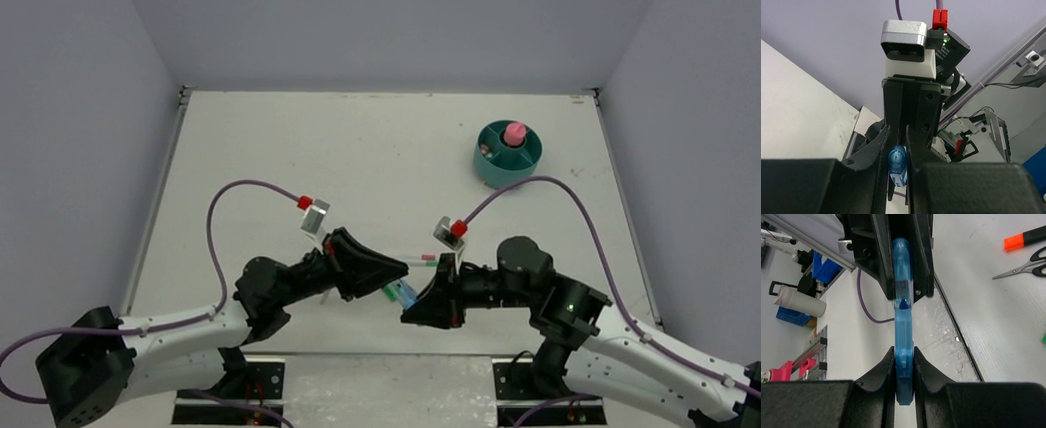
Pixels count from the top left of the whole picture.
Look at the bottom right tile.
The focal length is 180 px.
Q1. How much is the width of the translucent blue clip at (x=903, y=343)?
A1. 0.4 inches.

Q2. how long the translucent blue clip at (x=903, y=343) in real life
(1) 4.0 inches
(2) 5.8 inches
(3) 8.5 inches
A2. 1

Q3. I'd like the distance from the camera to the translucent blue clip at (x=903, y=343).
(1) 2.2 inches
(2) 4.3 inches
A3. 2

